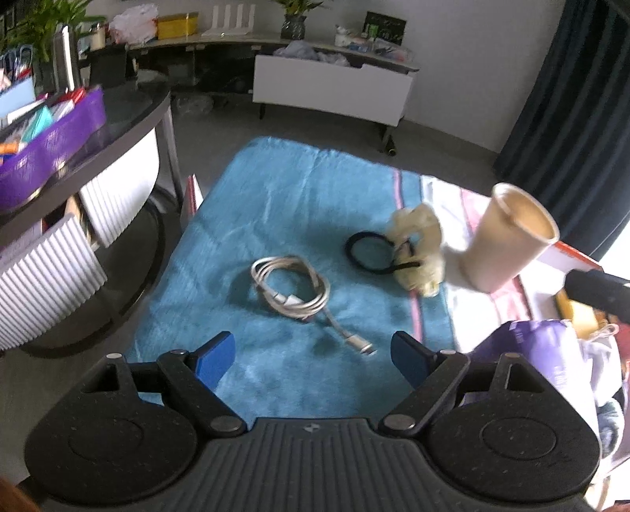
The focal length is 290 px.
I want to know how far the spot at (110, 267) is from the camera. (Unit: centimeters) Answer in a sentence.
The camera sees the spot at (110, 267) at a depth of 63 cm.
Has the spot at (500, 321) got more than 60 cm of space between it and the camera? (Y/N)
N
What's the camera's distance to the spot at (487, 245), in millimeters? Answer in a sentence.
The spot at (487, 245) has a depth from the camera of 265 mm.
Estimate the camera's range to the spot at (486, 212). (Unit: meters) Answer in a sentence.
From where the picture was taken, the spot at (486, 212) is about 0.27 m away.
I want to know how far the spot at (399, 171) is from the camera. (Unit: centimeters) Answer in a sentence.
From the lens, the spot at (399, 171) is about 40 cm away.
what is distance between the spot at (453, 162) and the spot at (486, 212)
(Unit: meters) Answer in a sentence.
The spot at (453, 162) and the spot at (486, 212) sit about 1.28 m from each other.
